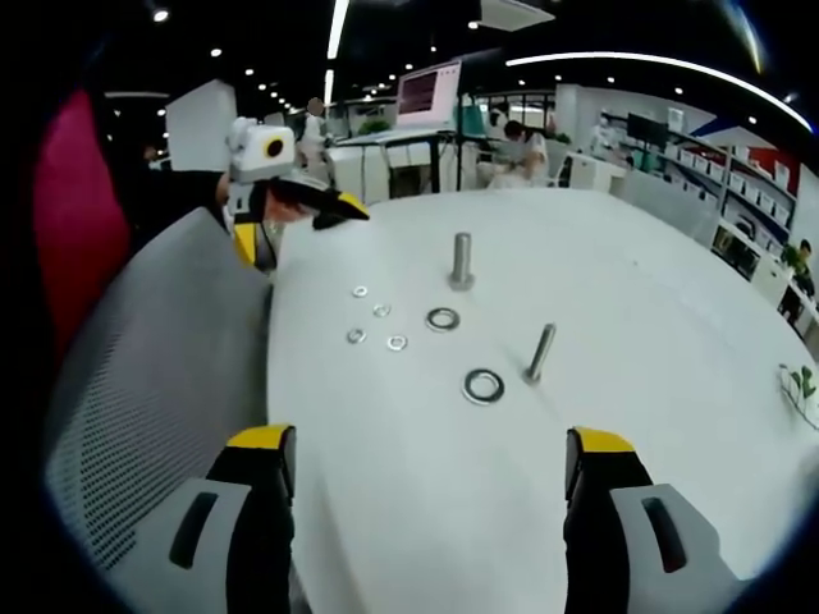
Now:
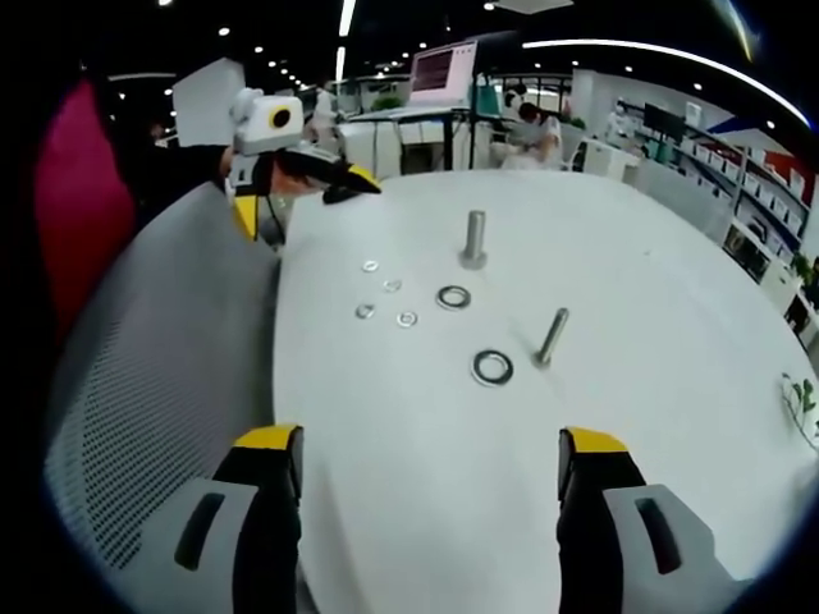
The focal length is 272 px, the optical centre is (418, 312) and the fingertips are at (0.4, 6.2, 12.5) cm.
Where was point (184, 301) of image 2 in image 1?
[181, 326]
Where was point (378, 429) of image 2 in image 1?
[372, 447]
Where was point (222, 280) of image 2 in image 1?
[216, 307]
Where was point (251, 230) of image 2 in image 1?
[251, 258]
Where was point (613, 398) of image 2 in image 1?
[606, 408]
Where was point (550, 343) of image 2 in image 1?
[540, 359]
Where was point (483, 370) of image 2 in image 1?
[474, 389]
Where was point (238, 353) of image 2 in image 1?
[233, 377]
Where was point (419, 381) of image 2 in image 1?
[410, 402]
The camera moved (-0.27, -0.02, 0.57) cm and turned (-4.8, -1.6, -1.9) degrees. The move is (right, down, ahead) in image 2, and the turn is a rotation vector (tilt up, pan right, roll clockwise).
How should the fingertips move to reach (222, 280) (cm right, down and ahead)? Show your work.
Same point in image 1: (216, 307)
Lens distortion: too large to triangulate
Depth ≈ 22.3 cm
Right of the camera ≈ -20.0 cm
Down from the camera ≈ -3.3 cm
Offset = (right, down, depth) − fingertips = (-20.0, -3.3, 22.3) − (0.4, 6.2, 12.5) = (-20.4, -9.5, 9.8) cm
Between the fingers? no
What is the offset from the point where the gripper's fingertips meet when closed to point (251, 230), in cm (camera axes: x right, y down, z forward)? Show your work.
Same point in image 1: (251, 258)
Lens distortion: too large to triangulate
Depth ≈ 22.7 cm
Right of the camera ≈ -16.8 cm
Down from the camera ≈ -8.2 cm
Offset = (right, down, depth) − fingertips = (-16.8, -8.2, 22.7) − (0.4, 6.2, 12.5) = (-17.2, -14.4, 10.2) cm
Between the fingers? no
